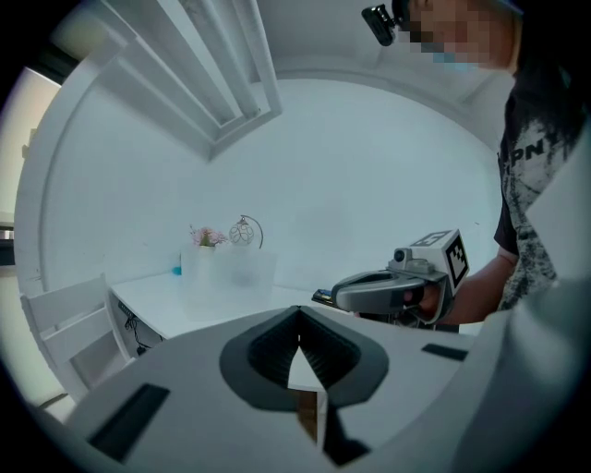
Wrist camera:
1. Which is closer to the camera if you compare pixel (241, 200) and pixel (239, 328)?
pixel (239, 328)
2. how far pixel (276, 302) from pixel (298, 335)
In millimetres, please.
~599 millimeters
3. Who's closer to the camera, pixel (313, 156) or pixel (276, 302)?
pixel (276, 302)
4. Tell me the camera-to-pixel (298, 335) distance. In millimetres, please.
~96 millimeters
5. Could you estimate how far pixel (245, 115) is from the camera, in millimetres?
~871 millimeters
